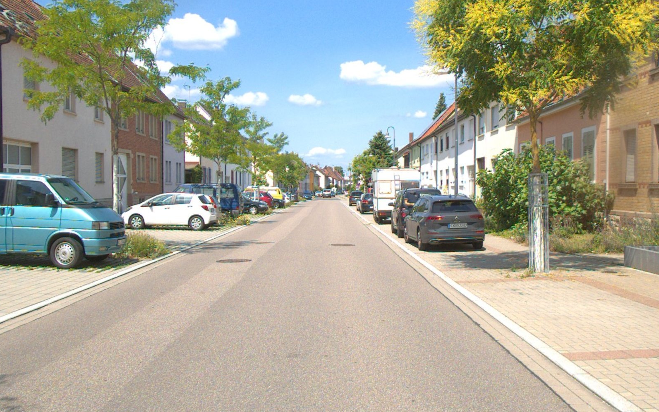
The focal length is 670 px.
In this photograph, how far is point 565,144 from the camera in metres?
25.7

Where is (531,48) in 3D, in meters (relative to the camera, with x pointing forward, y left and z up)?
(11.56, -3.52, 2.61)

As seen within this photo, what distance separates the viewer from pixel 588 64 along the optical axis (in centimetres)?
1311

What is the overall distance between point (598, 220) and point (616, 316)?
1484 centimetres

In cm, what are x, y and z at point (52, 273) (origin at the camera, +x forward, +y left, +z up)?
(1304, 538, -124)

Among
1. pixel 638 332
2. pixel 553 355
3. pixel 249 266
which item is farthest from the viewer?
pixel 249 266

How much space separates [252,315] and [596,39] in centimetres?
680

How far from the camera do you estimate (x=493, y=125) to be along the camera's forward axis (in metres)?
38.3

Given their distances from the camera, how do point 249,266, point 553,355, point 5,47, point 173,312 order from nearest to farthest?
point 553,355
point 173,312
point 249,266
point 5,47

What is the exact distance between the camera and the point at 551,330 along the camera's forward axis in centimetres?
765

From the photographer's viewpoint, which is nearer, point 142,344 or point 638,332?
point 142,344

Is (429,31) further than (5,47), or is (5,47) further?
(5,47)

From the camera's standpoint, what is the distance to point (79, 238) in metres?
13.9

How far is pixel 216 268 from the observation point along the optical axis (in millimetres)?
14273

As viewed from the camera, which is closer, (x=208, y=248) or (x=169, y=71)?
(x=169, y=71)

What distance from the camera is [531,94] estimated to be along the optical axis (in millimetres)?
11414

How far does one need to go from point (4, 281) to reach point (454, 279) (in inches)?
316

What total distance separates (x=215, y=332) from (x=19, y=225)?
8.16 m

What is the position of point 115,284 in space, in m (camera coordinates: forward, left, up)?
(11.88, 3.79, -1.33)

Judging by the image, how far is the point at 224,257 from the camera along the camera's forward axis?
16.8m

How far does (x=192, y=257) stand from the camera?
1702 cm

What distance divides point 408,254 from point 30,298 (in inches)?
408

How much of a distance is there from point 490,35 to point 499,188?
12227 millimetres
